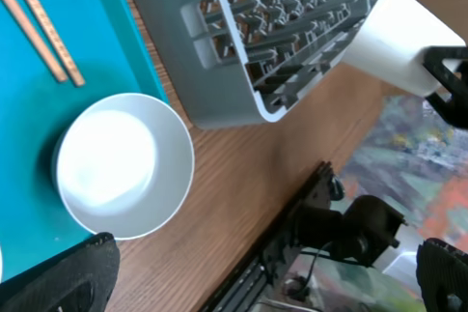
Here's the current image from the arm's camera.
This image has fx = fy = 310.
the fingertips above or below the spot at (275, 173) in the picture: Below.
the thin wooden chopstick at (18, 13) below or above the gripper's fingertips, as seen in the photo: Above.
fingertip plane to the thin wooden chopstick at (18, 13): 17.5 cm.
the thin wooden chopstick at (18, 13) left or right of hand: Left.
